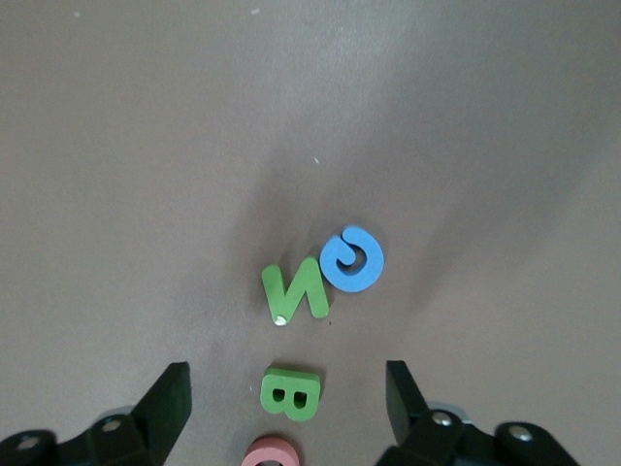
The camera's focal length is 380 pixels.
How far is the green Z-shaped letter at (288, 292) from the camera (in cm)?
19.7
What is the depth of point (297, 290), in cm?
19.3
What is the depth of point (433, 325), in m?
0.20
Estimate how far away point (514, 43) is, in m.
0.18
